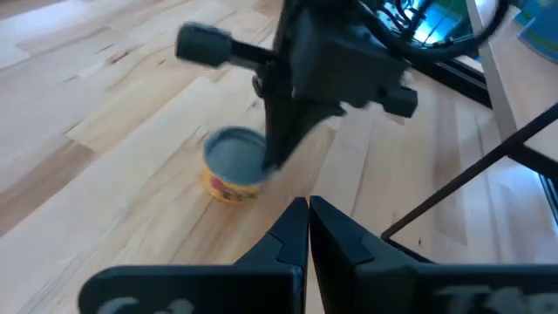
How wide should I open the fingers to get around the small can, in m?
0.051m wide.
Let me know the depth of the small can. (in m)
About 0.238m.
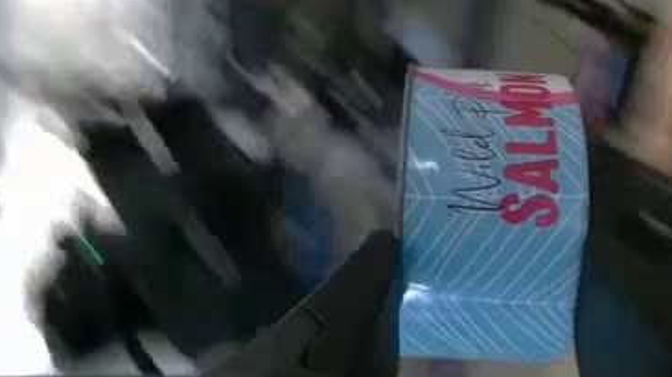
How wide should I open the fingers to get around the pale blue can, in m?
0.032m wide.
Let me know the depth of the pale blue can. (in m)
About 0.104m.
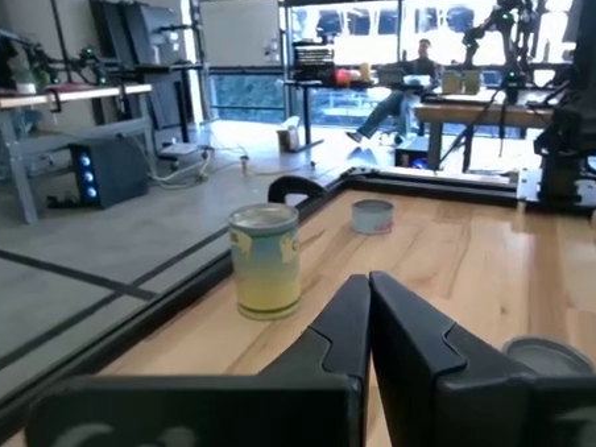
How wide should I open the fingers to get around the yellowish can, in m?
0.065m wide.
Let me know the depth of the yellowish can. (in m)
About 0.400m.
